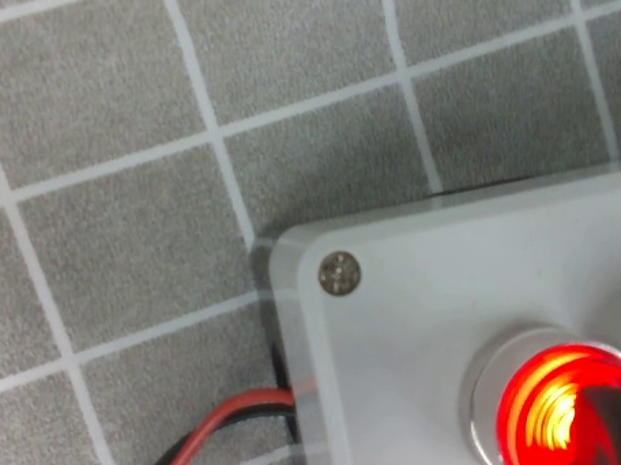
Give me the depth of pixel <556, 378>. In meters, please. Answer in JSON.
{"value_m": 0.118}

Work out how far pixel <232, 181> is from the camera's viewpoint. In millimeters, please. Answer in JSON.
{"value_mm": 193}

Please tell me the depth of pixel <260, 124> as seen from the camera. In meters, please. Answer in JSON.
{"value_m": 0.194}

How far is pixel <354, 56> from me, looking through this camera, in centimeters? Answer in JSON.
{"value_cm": 19.8}

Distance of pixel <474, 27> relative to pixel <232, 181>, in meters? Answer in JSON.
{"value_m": 0.069}

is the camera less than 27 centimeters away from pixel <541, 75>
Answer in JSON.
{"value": true}

